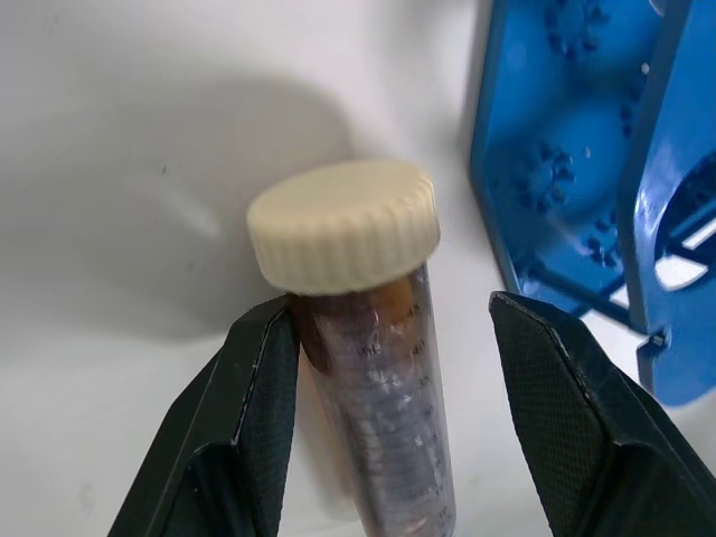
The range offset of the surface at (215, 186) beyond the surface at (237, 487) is 25 mm.
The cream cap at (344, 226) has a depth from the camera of 76 mm.
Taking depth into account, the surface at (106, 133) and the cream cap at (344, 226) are 46 mm apart.
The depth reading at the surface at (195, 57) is 80 mm.
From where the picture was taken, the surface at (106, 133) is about 79 mm away.
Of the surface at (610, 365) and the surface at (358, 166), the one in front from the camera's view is the surface at (610, 365).
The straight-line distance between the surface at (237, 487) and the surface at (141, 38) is 75 mm.
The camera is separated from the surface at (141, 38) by 75 mm.
